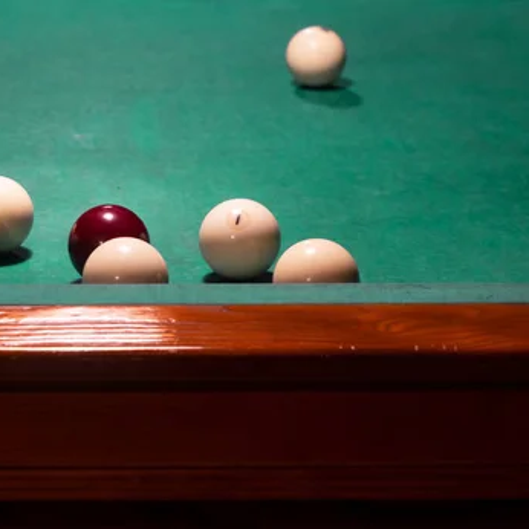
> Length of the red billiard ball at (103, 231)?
0.06 m
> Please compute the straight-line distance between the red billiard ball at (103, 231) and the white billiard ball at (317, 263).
0.18 m
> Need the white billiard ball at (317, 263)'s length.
0.06 m
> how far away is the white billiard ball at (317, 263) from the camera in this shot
1.55 m
